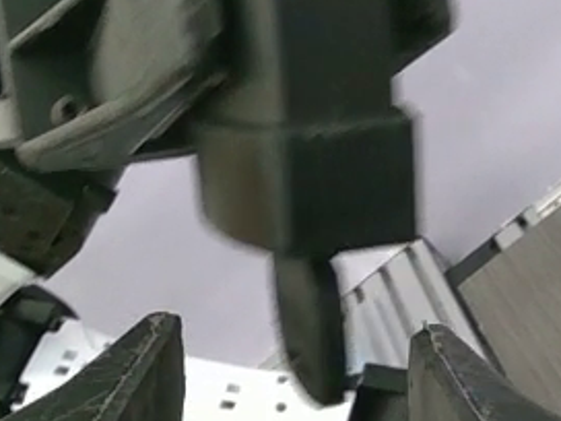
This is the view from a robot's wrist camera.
<question>How far is the point at (442, 263) from where the picture was taken? Answer in centimeters. A rough figure will do.</question>
<answer>about 77 cm</answer>
<question>Estimate the camera's range to the point at (54, 122). Answer in centimeters. A rough figure will do.</question>
<answer>about 18 cm</answer>
<question>what is distance between the point at (442, 263) and the point at (15, 7)
Answer in centimeters. A rough figure will do.</question>
<answer>about 62 cm</answer>
<question>Need depth of the point at (378, 318) from the camera. Answer in centimeters. A rough figure will do.</question>
<answer>about 75 cm</answer>
<question>does the point at (3, 211) sit closer to the lens than the point at (62, 401) does
Yes or no?</question>
<answer>no</answer>
